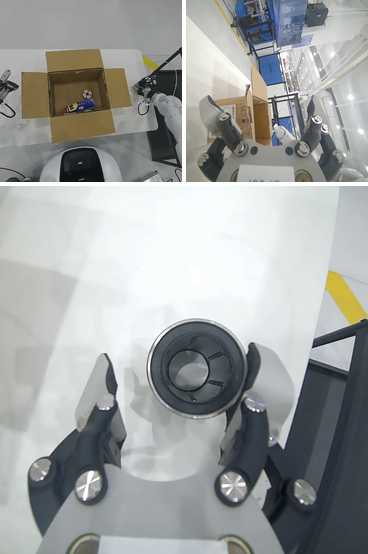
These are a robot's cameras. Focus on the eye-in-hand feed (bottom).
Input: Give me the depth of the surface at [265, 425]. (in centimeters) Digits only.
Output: 7.2
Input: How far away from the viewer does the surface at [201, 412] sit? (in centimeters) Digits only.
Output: 9.6
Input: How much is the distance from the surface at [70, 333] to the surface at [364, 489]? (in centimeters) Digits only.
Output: 57.3
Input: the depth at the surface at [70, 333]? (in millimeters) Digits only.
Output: 166
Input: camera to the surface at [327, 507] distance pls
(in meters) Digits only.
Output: 0.372
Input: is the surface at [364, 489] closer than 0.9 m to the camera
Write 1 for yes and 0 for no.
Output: 1
